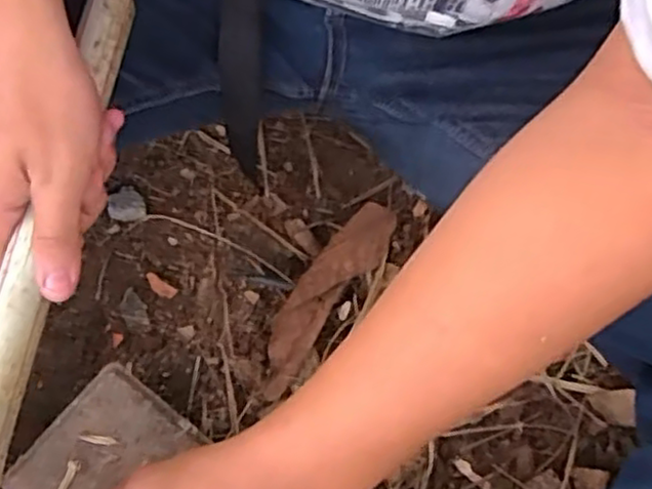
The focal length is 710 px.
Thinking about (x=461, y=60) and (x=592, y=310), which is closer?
(x=592, y=310)

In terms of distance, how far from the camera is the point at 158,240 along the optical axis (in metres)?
0.516

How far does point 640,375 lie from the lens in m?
0.427

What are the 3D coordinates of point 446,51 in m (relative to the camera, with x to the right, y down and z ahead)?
(0.061, -0.103, 0.417)

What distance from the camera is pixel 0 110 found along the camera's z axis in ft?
0.916

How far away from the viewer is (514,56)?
0.409 m

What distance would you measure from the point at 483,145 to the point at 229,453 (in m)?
0.229

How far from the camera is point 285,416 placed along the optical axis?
0.312m

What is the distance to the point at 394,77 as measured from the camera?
431 millimetres

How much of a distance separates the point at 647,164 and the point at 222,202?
1.031 ft

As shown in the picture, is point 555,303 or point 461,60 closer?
point 555,303

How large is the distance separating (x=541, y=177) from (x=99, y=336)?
30.9 centimetres

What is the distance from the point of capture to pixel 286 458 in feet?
0.995

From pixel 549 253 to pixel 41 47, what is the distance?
0.214 m

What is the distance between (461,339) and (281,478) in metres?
0.095

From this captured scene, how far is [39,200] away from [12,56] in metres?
0.059

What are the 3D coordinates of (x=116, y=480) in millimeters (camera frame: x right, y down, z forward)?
(-116, 131, 373)

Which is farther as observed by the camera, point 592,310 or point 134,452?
point 134,452

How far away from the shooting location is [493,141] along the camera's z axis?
0.427 meters

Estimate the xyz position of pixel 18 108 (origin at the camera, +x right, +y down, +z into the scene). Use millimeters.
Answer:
(-125, -56, 276)

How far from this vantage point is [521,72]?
16.15 inches
